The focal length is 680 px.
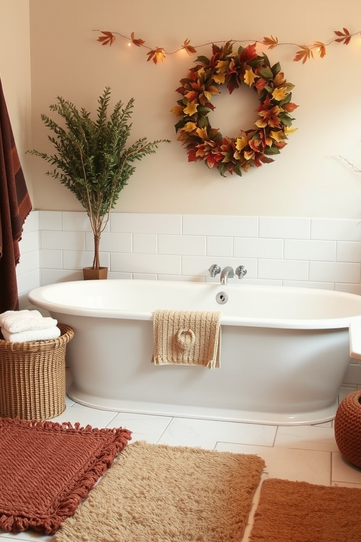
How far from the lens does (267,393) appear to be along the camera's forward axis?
12.1 ft

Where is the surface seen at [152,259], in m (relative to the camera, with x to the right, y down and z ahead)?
(-0.19, -0.08, 4.56)

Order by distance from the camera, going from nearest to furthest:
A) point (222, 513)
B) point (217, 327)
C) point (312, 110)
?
1. point (222, 513)
2. point (217, 327)
3. point (312, 110)

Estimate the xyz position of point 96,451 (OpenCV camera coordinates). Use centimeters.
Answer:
(-40, 87, 327)

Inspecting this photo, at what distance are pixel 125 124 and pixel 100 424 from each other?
1.95 m

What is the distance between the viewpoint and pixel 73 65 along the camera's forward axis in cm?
454

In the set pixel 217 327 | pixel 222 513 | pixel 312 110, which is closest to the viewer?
pixel 222 513

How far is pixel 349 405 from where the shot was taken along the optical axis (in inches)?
125

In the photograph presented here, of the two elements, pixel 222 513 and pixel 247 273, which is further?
pixel 247 273

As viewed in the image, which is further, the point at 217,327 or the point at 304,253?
the point at 304,253

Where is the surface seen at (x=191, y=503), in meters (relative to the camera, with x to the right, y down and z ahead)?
(0.05, 0.96, 2.80)

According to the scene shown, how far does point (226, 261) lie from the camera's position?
174 inches

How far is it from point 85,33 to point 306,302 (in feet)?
7.50

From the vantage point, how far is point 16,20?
4413mm

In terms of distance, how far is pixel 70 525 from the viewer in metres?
2.62

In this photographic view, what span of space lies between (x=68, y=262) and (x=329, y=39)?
224 cm

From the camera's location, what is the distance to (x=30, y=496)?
9.37ft

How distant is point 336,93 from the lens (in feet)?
13.6

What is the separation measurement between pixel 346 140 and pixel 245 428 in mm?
1867

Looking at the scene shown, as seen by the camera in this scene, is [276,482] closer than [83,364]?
Yes

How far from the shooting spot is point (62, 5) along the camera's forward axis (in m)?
4.50

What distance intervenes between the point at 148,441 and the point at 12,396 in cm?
82

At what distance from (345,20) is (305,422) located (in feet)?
7.87
